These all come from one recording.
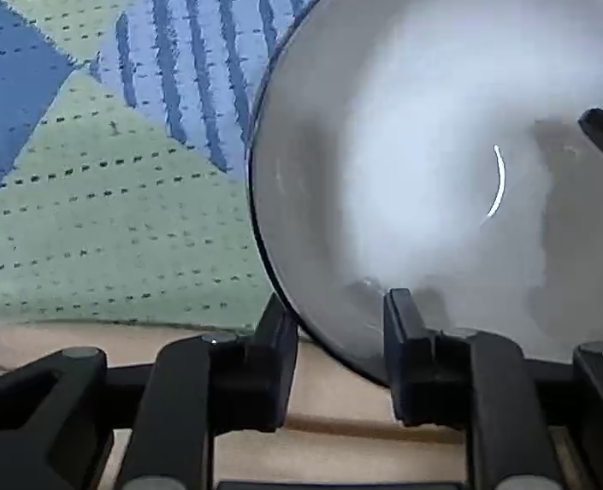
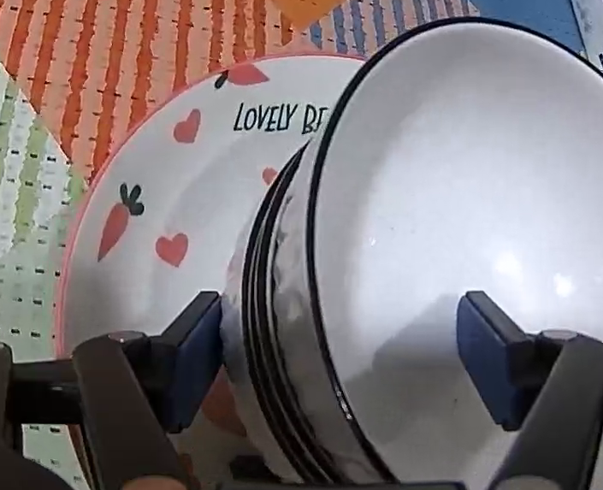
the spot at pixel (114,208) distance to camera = 17 cm
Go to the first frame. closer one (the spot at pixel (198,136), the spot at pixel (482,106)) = the spot at pixel (482,106)
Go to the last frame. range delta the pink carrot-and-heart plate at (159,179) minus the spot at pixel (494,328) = 6 cm
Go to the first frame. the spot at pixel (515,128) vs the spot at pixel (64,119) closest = the spot at pixel (515,128)
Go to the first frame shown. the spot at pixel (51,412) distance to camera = 9 cm
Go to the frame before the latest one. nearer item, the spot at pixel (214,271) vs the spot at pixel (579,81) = the spot at pixel (579,81)
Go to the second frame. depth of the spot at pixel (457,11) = 34 cm
